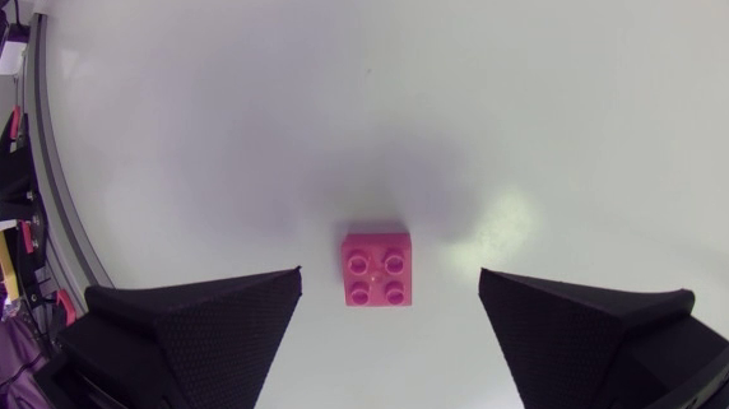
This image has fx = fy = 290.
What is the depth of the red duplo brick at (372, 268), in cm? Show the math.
True size ≈ 3.1 cm
Edge pixels: (342, 268), (411, 268)
Size in the image = 411 − 342 = 69 px
Depth = focal length × true size / size in the image = 290 × 3.1 / 69 = 13.0 cm
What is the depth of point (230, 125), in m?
0.14
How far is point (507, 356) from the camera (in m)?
0.08
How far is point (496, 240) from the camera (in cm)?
14.5
